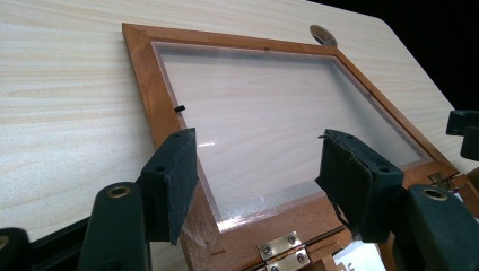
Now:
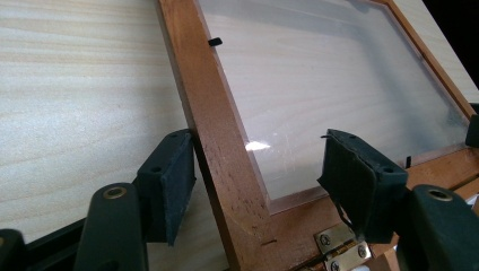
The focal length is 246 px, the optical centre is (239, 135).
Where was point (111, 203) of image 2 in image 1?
on the gripper
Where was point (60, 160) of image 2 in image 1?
[65, 197]
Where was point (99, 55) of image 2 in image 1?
[97, 111]
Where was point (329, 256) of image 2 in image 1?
[268, 262]
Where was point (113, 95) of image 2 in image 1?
[107, 142]
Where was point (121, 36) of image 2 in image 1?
[114, 94]
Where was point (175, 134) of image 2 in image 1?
on the gripper
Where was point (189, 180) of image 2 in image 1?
on the gripper
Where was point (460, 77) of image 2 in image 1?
[431, 97]
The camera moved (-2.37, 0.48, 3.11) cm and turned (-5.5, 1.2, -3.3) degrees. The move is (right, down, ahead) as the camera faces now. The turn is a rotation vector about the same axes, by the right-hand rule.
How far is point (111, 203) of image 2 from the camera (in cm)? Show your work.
Match in image 1: it moves with the camera, so can't triangulate
Depth ≈ 6.1 cm
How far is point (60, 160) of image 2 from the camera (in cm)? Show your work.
Match in image 1: (65, 197)
Lens distortion: small
Corrected for the turn = (65, 197) rotated by (5.5, -1.2, 3.3) degrees = (58, 163)
Parallax in y = 163 − 160 = 3 px, too small to triangulate
Depth ≈ 10.3 cm
